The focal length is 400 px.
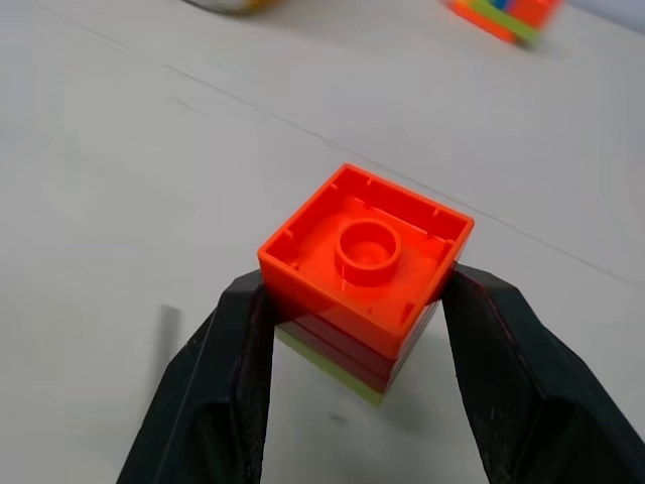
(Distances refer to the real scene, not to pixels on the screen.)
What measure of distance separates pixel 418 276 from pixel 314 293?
0.025 metres

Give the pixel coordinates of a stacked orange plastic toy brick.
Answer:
[365, 264]

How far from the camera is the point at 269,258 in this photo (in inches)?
3.20

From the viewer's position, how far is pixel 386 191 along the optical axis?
97mm

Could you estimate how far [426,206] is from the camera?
9.4 centimetres

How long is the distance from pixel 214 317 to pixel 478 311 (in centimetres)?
5.3

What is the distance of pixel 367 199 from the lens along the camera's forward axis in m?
0.101

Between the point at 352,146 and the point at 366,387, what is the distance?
0.494 ft

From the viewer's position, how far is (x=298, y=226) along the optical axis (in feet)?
0.294

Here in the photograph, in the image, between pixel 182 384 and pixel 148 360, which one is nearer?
pixel 182 384

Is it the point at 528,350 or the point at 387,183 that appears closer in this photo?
the point at 528,350

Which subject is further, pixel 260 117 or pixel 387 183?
pixel 260 117

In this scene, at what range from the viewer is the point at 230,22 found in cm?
27.0

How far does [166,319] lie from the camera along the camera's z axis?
138 mm

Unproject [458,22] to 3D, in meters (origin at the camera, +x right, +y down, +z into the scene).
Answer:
(0.130, -0.205, 0.364)

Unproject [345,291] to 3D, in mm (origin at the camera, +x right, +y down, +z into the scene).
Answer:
(6, 10, 85)

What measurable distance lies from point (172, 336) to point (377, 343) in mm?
83

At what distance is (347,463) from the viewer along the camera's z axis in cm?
9.4
